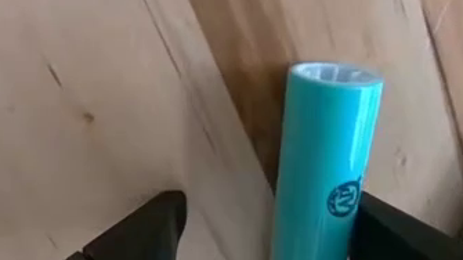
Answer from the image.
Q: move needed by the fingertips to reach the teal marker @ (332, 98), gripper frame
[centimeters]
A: 0.8 cm right, then 3.5 cm up, then 2.4 cm back
